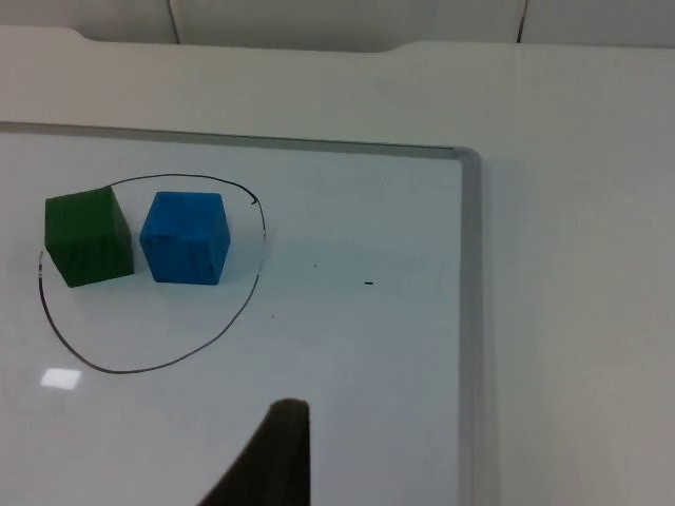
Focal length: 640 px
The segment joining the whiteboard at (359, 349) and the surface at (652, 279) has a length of 230 millimeters.
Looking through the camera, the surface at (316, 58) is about 709 millimeters away.
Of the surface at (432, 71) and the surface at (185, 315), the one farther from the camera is the surface at (432, 71).
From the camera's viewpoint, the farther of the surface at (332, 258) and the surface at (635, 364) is the surface at (332, 258).
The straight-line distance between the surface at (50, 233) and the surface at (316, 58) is 371 millimeters.
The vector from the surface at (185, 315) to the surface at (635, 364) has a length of 317 millimeters.
